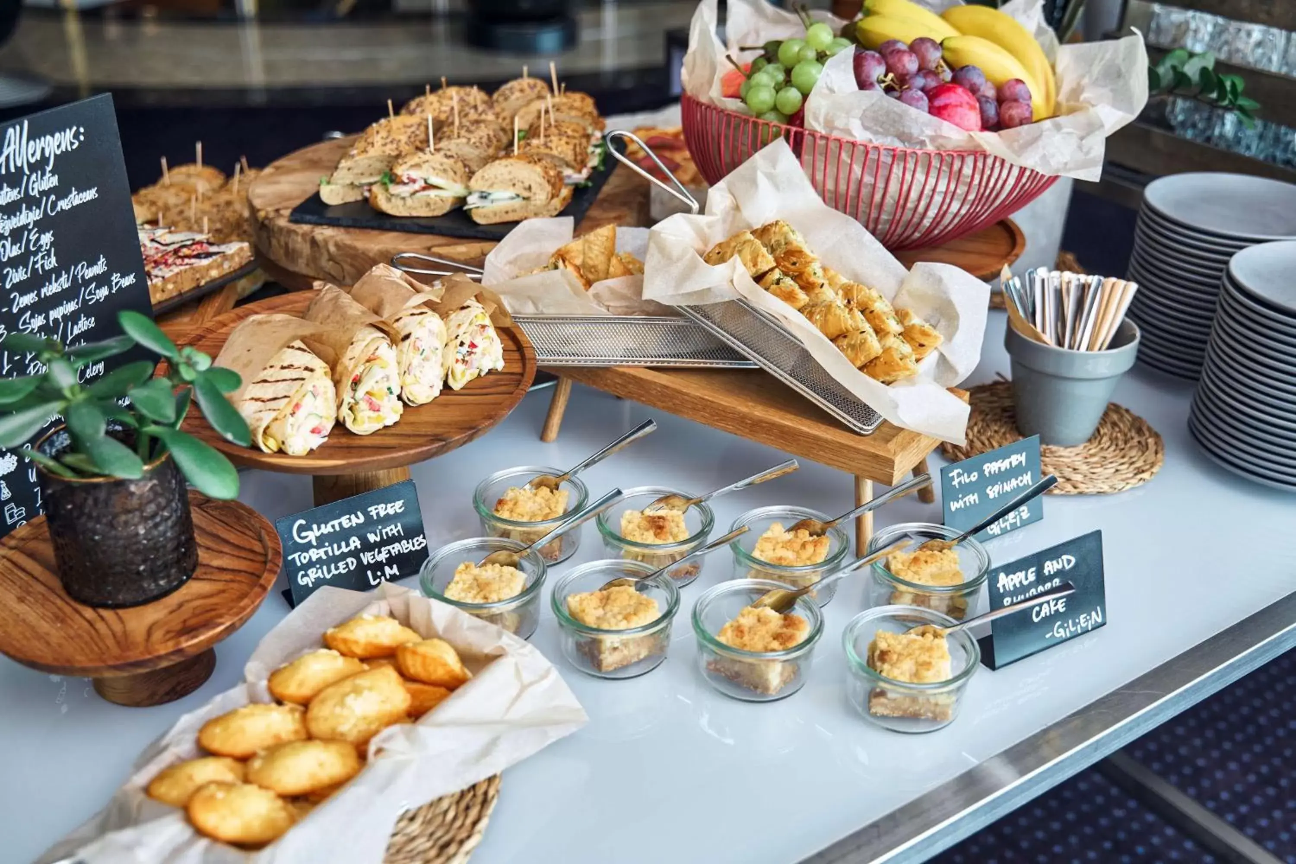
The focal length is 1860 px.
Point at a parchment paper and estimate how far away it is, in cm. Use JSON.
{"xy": [844, 255], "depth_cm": 165.1}
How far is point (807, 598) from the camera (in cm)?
142.4
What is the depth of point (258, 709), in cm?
125.9
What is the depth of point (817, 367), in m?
1.531
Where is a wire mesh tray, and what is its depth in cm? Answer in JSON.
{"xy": [625, 341], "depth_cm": 161.1}
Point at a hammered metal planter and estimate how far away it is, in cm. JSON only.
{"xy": [118, 531], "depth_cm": 129.5}
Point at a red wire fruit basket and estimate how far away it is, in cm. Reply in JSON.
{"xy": [872, 176], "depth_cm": 170.3}
